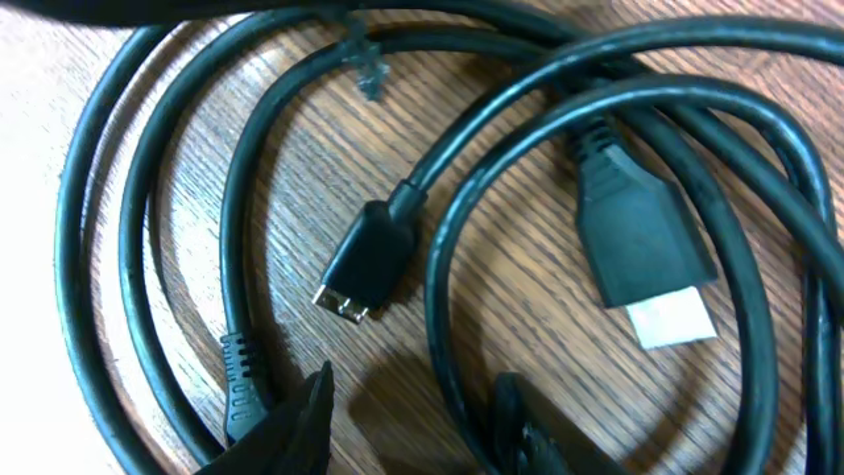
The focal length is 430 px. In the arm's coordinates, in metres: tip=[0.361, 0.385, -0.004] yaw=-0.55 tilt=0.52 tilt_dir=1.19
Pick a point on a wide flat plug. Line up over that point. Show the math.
Wide flat plug: pixel (646, 252)
Spot straight below the gripper: (419, 386)
Offset right in the image: about 0.047 m
Offset up in the image: about 0.031 m
Image right, in the arm's axes = (cos(yaw), sin(yaw)) = (cos(-0.55), sin(-0.55)) = (0.853, -0.523)
Image up, in the arm's axes = (-sin(yaw), cos(yaw)) = (0.523, 0.853)
Move = offset right * image right + offset up * image up = 0.047 * (0.853, -0.523) + 0.031 * (0.523, 0.853) = (0.056, 0.002) m
Goal = tip + move = (0.361, 0.385) + (0.056, 0.002) = (0.417, 0.387) m
Length of the move = sqrt(0.056^2 + 0.002^2) = 0.056 m
Lined up before the move (within 0.02 m)? 0.056 >= 0.02, so no
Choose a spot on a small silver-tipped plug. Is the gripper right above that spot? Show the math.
Small silver-tipped plug: pixel (360, 269)
Spot straight below the gripper: (419, 386)
Offset right in the image: about -0.013 m
Offset up in the image: about 0.027 m
Image right, in the arm's axes = (cos(yaw), sin(yaw)) = (cos(-0.55), sin(-0.55)) = (0.853, -0.523)
Image up, in the arm's axes = (-sin(yaw), cos(yaw)) = (0.523, 0.853)
Move = offset right * image right + offset up * image up = -0.013 * (0.853, -0.523) + 0.027 * (0.523, 0.853) = (0.003, 0.030) m
Goal = tip + move = (0.361, 0.385) + (0.003, 0.030) = (0.364, 0.415) m
Length of the move = sqrt(0.003^2 + 0.030^2) = 0.030 m
Lined up (within 0.02 m)? 0.030 >= 0.02, so no
